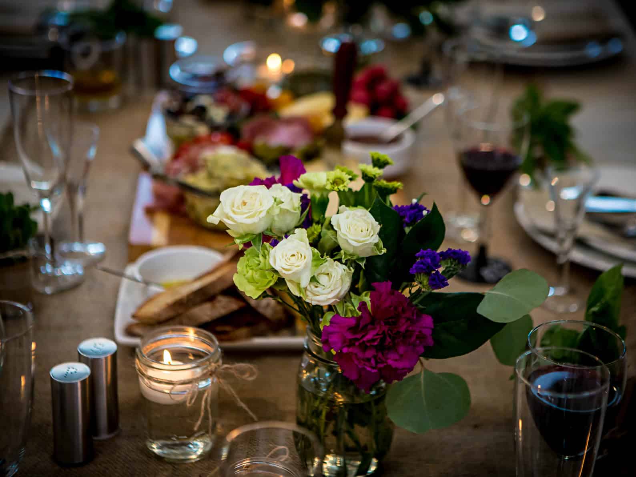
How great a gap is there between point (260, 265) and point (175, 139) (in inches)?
34.3

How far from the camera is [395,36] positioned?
232 cm

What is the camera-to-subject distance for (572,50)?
1.94 m

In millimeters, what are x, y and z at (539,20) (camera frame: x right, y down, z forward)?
(581, -573, 1917)

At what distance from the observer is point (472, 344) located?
644 millimetres

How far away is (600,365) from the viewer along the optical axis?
1.94 feet

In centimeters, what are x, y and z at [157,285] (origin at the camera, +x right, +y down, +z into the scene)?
(-21, 6, 94)

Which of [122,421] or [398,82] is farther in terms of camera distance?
[398,82]

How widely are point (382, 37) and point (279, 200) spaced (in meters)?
1.69

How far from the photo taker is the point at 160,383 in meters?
0.69

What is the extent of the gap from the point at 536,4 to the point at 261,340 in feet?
5.26

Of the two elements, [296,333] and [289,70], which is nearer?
[296,333]

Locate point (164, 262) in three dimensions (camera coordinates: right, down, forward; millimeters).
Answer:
(-209, 32, 1003)

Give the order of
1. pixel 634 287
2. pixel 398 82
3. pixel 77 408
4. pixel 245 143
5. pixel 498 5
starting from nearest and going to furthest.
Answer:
pixel 77 408 < pixel 634 287 < pixel 245 143 < pixel 398 82 < pixel 498 5

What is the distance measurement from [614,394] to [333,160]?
31.1 inches

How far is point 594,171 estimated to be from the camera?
1.06 metres

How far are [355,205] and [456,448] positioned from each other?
287 mm

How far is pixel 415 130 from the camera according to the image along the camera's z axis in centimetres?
154

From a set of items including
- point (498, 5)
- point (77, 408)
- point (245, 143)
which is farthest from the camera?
point (498, 5)

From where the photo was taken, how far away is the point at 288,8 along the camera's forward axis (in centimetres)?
202

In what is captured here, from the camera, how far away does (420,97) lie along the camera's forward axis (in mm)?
1834

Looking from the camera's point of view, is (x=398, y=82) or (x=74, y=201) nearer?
(x=74, y=201)

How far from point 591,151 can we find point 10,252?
1.19 m
